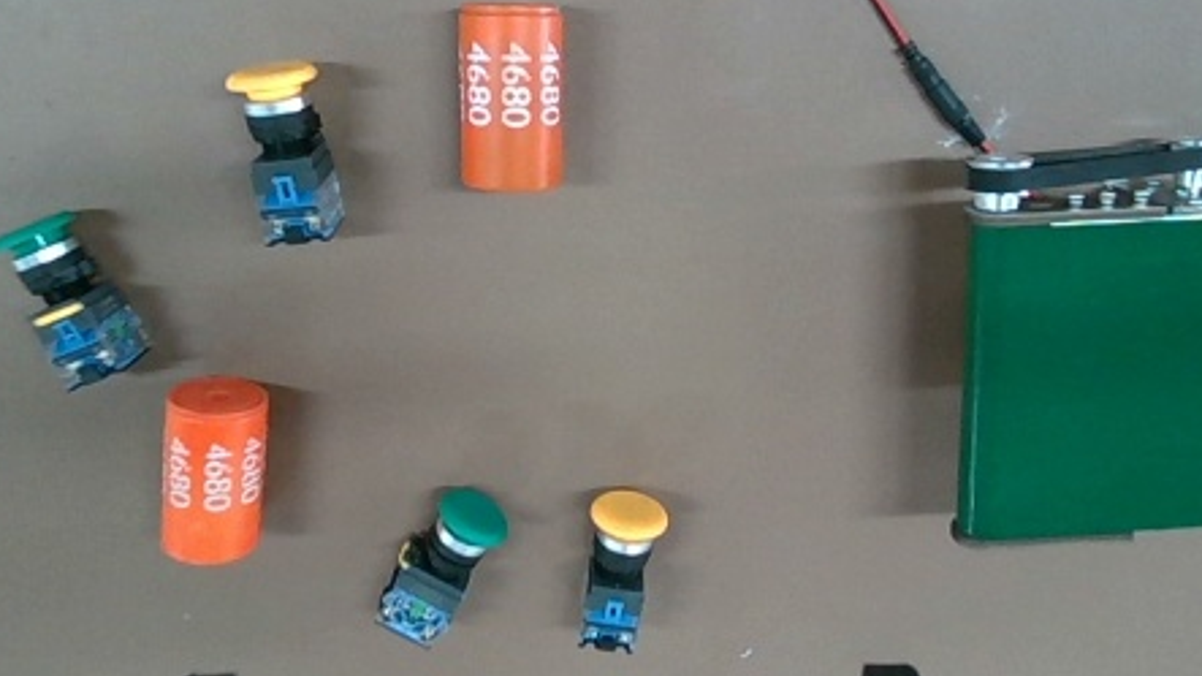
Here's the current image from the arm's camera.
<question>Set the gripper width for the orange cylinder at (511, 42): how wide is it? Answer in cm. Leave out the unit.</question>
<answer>4.4</answer>
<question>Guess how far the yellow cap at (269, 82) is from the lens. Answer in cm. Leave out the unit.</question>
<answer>44.5</answer>
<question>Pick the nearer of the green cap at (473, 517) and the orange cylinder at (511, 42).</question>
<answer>orange cylinder</answer>
